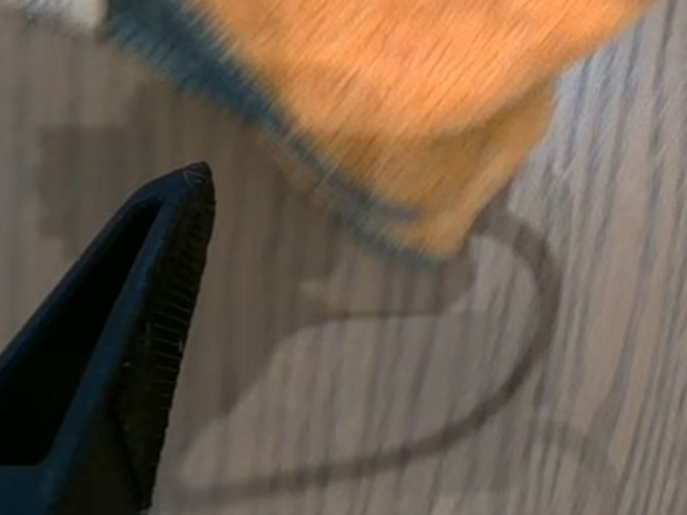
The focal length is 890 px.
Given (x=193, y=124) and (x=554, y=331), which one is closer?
(x=193, y=124)

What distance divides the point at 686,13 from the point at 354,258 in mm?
108

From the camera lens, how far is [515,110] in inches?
8.18

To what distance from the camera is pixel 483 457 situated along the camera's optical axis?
0.252 m

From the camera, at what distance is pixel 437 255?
0.232 metres

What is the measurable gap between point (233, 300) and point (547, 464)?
10.4 cm

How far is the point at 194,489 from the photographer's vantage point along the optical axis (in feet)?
0.794

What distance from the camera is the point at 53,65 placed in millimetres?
206

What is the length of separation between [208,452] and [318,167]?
85 millimetres

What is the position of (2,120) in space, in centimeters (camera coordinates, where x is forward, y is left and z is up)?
(20.8, 7.7, 3.1)

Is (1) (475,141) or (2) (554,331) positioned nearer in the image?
(1) (475,141)

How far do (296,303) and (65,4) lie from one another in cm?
8.9

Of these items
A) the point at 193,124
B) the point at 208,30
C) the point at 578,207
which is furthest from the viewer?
the point at 578,207

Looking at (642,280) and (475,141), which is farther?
(642,280)

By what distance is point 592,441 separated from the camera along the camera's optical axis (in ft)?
0.841

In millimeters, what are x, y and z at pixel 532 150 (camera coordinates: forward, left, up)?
(228, -49, 28)

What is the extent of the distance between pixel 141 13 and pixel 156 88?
0.020m

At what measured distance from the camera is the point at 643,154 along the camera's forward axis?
0.764 ft

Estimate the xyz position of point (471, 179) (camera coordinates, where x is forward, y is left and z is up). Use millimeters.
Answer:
(213, -31, 19)

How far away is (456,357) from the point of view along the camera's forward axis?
24.2 cm

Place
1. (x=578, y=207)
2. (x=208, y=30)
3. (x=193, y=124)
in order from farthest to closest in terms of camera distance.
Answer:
1. (x=578, y=207)
2. (x=193, y=124)
3. (x=208, y=30)

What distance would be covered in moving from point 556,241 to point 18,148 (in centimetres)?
13.6

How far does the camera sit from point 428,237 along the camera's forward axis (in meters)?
0.221
